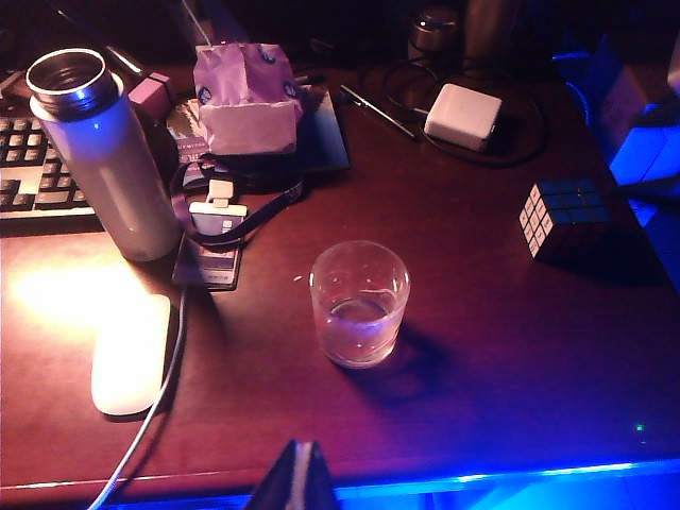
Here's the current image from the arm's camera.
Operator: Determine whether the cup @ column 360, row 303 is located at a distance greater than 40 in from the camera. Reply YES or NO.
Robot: NO
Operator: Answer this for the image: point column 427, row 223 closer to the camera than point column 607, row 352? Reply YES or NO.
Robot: NO
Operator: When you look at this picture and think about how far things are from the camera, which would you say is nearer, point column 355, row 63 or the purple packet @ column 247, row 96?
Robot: The purple packet @ column 247, row 96
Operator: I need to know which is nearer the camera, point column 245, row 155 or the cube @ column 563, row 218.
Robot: The cube @ column 563, row 218
